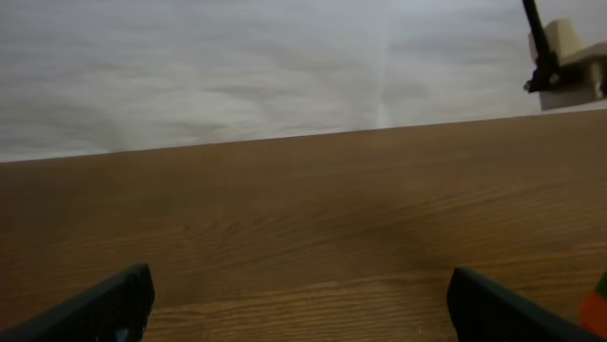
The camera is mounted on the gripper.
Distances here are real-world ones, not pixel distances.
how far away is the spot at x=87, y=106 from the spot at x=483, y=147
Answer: 727 millimetres
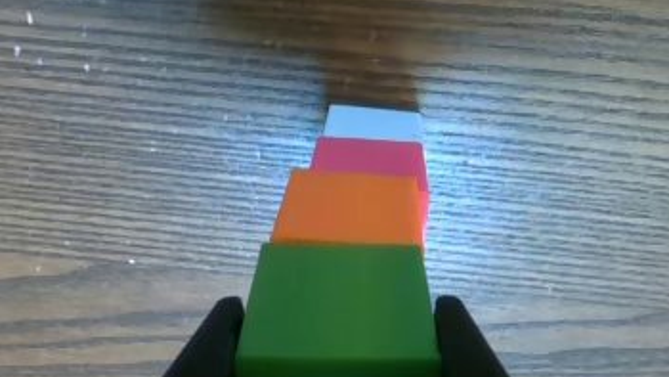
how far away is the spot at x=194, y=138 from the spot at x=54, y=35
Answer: 48 millimetres
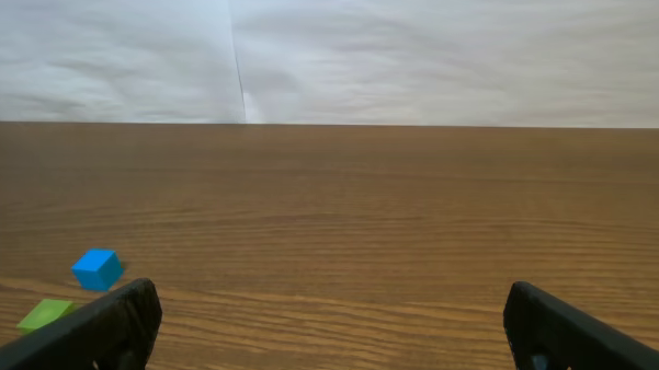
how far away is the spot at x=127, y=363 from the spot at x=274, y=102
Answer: 576 millimetres
